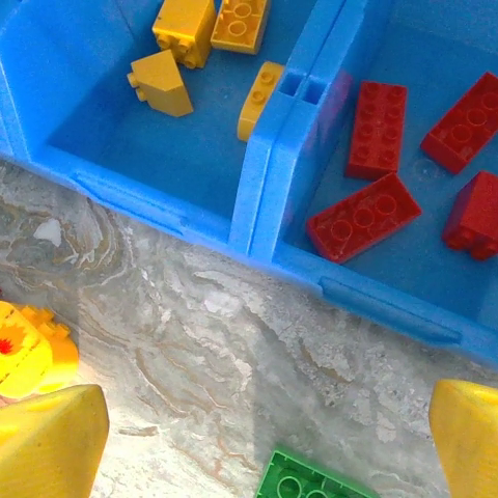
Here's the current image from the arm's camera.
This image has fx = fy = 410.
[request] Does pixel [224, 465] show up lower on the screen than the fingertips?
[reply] Yes
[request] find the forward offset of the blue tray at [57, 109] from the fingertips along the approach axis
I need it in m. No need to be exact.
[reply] 0.18 m
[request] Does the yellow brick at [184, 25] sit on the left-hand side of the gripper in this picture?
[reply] Yes
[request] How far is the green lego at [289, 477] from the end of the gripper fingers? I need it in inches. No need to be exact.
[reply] 6 in
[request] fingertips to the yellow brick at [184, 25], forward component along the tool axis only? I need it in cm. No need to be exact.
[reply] 25 cm
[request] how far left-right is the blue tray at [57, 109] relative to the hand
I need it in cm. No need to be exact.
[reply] Left by 12 cm
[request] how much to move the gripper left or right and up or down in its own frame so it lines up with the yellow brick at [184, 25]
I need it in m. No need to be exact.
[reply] Left by 0.06 m; up by 0.09 m
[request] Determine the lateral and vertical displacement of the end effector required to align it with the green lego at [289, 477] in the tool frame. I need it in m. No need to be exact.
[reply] Right by 0.01 m; down by 0.13 m
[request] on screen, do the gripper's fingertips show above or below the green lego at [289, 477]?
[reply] Above
